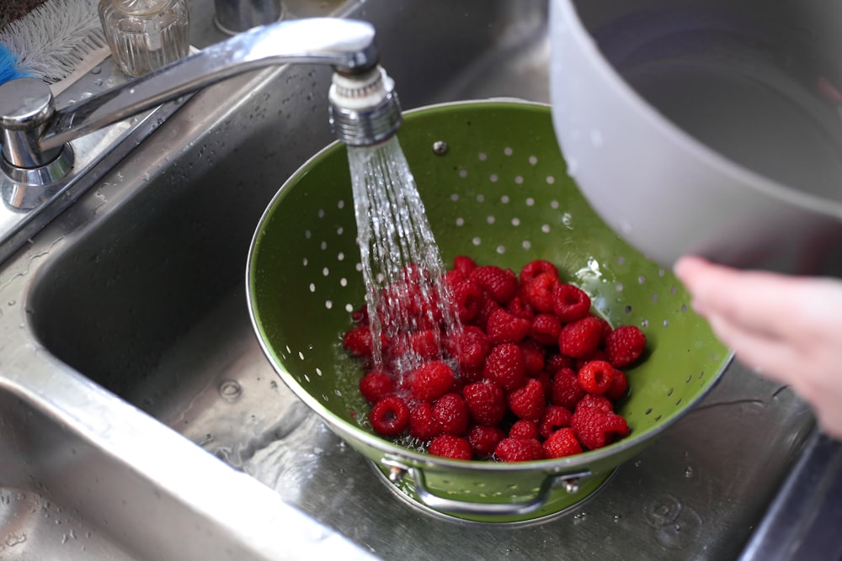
Of the two, the green colander seen at 490,225 and the red raspberry seen at 597,426, the one nearest the camera is the red raspberry.
Measured from the camera, the pile of raspberry seen at 504,369 is 69.5 cm away.
Taking pixel 617,167 as the reference, the faucet spout seen at 222,66 is farther away by 8.9 cm.
The camera sees pixel 526,177 at a depth of 75.6 cm.
The metal rim of colander seen at 424,457 lies at roughly 58.7 cm from the camera.
The camera sees pixel 353,373 at a depth of 72.7 cm.
From the viewpoint of this photo, pixel 347,7 is 75.6 cm away.
